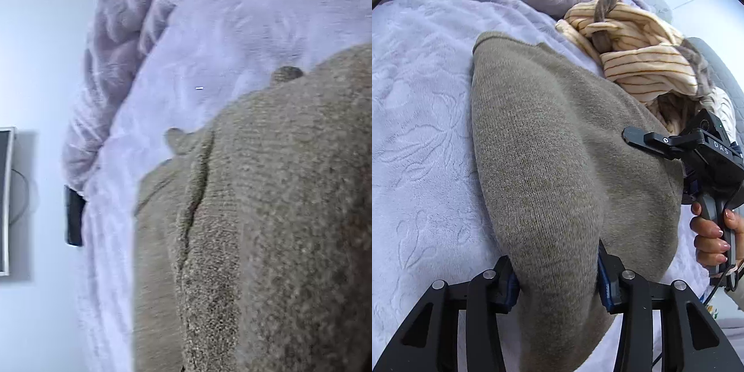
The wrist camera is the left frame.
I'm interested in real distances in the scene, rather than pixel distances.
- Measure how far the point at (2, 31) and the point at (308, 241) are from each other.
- 235.8 cm
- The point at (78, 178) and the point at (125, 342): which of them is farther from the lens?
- the point at (78, 178)
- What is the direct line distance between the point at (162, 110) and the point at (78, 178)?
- 44.4 cm
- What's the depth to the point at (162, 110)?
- 36.1 cm
